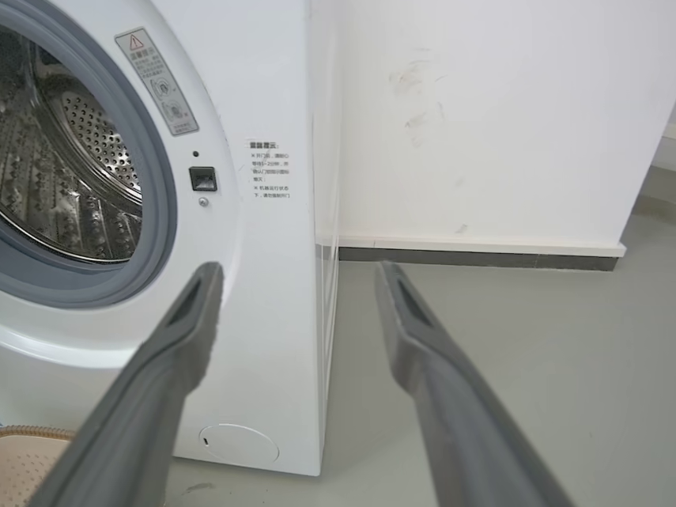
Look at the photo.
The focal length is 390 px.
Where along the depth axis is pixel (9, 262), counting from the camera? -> Approximately 43.7 centimetres.
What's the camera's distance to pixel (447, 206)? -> Somewhere near 98.1 centimetres.
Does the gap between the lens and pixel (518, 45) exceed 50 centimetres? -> yes
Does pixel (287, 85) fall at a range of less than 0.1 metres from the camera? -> no
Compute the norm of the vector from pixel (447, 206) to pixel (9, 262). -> About 87.6 centimetres apart.
